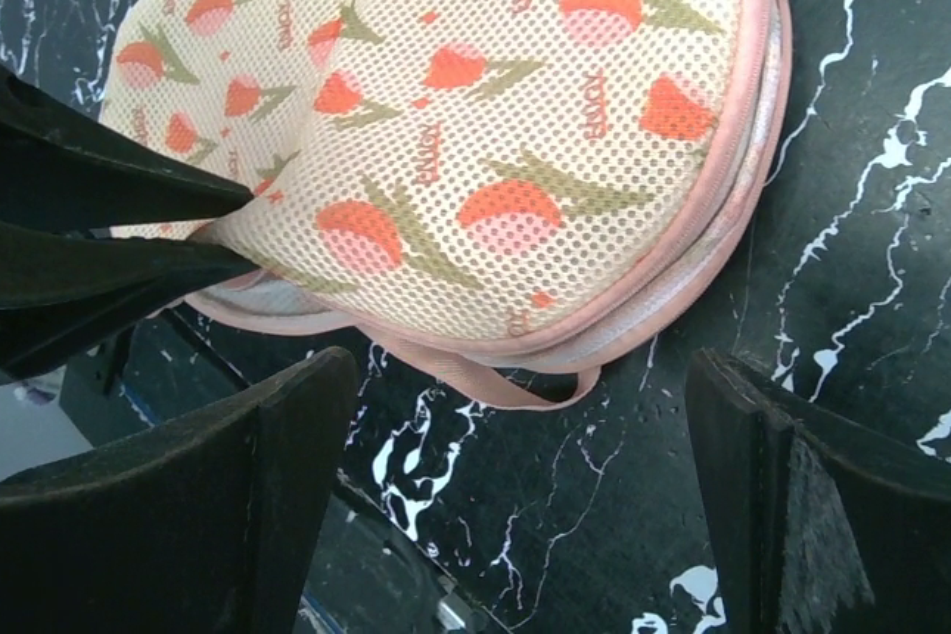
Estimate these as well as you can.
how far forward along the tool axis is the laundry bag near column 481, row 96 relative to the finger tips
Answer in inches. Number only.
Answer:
3.5
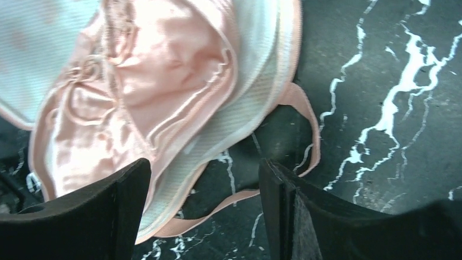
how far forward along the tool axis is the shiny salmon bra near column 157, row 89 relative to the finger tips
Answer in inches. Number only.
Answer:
2.9
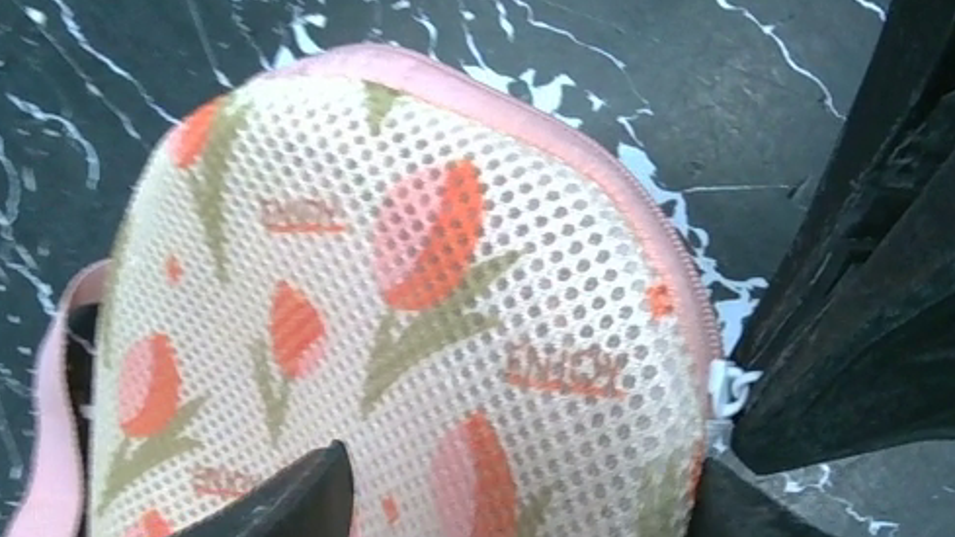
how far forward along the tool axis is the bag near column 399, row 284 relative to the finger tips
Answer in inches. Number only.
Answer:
1.0
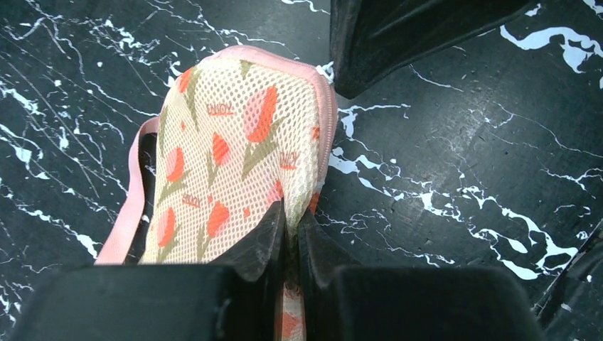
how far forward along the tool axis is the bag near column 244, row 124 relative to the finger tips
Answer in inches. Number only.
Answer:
1.5
